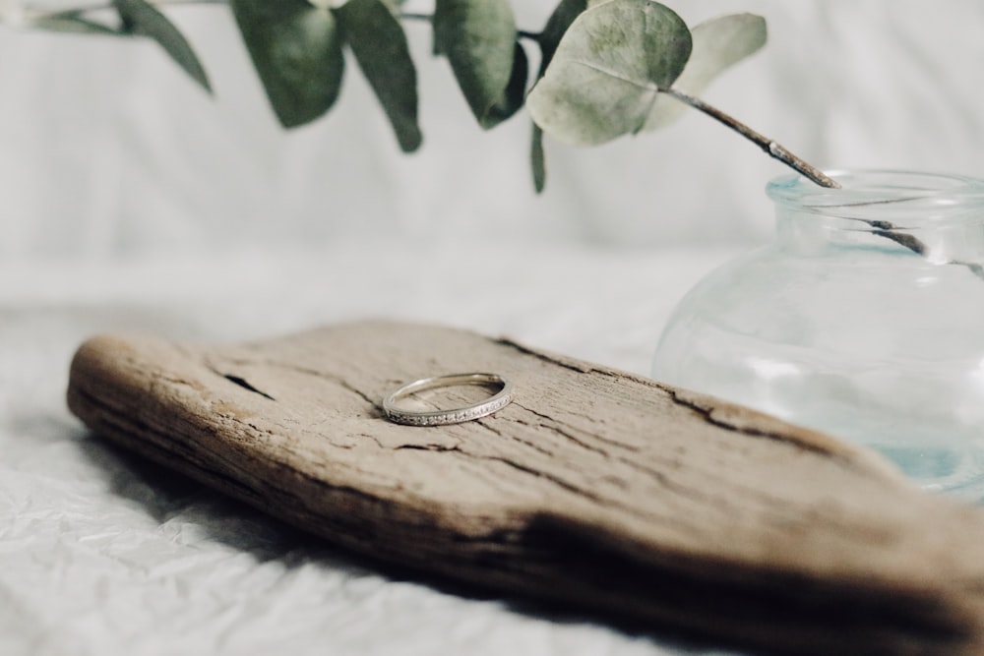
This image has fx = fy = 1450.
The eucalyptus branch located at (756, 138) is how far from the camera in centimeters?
23.9
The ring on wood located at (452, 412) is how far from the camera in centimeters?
23.1
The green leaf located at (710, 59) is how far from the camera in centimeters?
26.0
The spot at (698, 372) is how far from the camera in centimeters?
24.0
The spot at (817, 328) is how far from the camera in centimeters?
22.9
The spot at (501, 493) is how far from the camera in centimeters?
20.7
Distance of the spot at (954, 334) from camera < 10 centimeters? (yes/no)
No.
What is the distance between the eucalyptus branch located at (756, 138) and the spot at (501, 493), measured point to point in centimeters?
7.6
